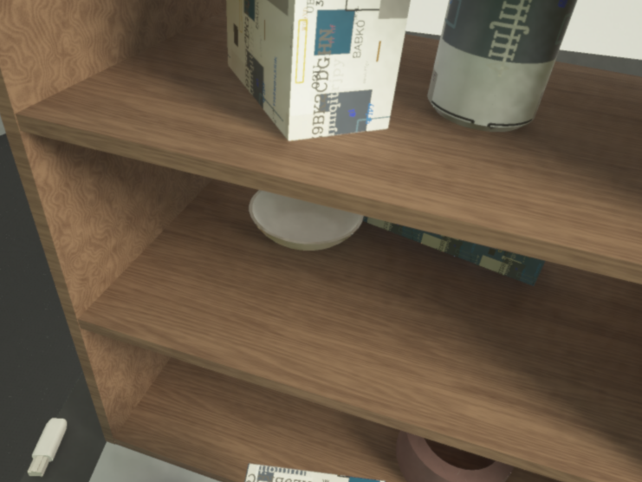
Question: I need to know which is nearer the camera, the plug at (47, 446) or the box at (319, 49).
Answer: The box.

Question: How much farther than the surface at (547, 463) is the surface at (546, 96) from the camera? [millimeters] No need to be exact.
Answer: 55 millimeters.

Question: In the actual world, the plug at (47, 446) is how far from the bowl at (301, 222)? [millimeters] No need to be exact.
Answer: 316 millimeters.

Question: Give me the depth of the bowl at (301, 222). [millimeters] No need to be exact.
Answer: 499 millimeters.

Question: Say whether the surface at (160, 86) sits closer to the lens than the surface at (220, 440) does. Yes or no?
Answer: Yes.

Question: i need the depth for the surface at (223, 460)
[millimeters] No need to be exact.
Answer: 477 millimeters.

